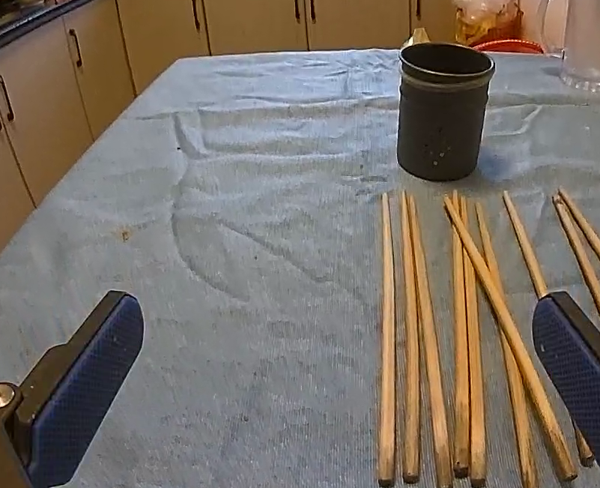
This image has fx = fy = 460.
In this image, the depth of the light blue cloth at pixel (231, 232) is roughly 35 centimetres.
In this image, the depth of the dark grey cup at pixel (444, 121) is roughly 35 centimetres.
In camera coordinates, the point at (207, 483) has a depth of 20 centimetres.
From the dark grey cup at pixel (444, 121) to the light blue cloth at pixel (231, 232) it is 19 centimetres.
The z-distance from the camera to the point at (452, 380) is 24 centimetres.
The camera is separated from the point at (216, 40) by 154 centimetres.
Of the point at (261, 50) and the point at (419, 175), the one with the larger depth is the point at (261, 50).
distance from the point at (419, 175) to the point at (276, 242) is roughly 14 centimetres
